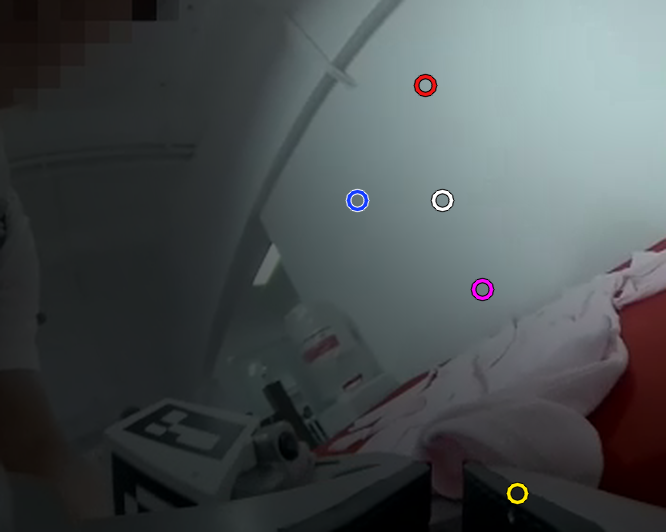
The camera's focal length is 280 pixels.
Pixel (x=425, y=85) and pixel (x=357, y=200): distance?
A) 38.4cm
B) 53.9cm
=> B
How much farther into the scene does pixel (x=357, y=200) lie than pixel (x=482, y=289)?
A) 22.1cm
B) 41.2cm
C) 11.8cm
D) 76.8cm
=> B
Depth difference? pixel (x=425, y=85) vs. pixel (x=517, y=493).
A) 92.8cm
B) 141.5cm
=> A
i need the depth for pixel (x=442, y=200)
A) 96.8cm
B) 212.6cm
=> A
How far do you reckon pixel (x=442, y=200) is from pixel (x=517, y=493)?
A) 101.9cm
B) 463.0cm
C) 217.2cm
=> A
